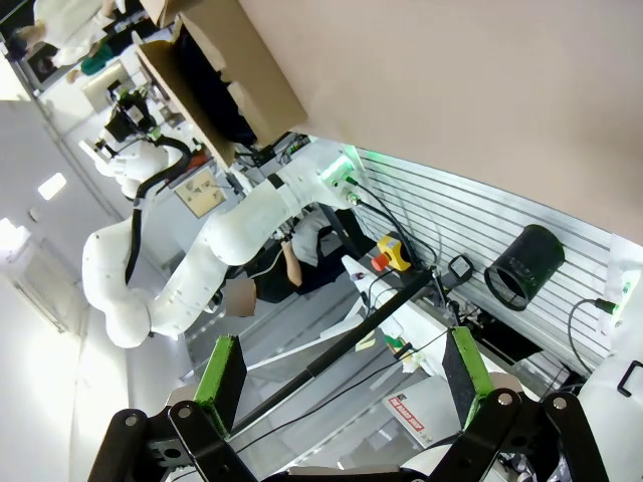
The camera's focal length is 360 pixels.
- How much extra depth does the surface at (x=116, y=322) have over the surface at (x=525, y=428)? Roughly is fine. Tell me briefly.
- Estimated 64 cm.
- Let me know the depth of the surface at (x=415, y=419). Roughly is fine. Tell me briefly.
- Looks like 90 cm.
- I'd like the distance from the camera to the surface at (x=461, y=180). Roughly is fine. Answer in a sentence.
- It's roughly 56 cm from the lens.
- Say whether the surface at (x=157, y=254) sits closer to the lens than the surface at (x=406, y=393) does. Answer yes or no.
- No
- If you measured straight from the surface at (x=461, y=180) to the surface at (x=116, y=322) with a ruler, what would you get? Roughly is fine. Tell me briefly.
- Just about 77 cm.
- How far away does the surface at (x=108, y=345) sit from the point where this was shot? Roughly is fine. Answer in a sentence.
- The surface at (x=108, y=345) sits about 266 cm away.
